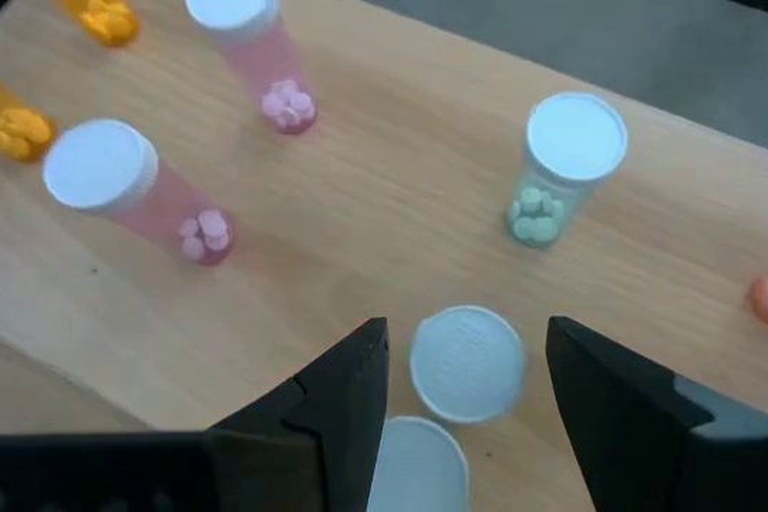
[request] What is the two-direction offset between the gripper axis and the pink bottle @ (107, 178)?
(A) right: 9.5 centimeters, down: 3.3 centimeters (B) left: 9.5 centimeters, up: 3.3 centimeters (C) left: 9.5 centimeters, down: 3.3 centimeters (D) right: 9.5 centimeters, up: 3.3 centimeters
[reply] B
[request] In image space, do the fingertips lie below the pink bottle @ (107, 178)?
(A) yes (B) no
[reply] A
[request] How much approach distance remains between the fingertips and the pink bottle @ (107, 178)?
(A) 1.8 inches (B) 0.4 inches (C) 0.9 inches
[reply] C
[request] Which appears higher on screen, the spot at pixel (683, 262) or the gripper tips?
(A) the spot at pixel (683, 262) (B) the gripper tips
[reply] A
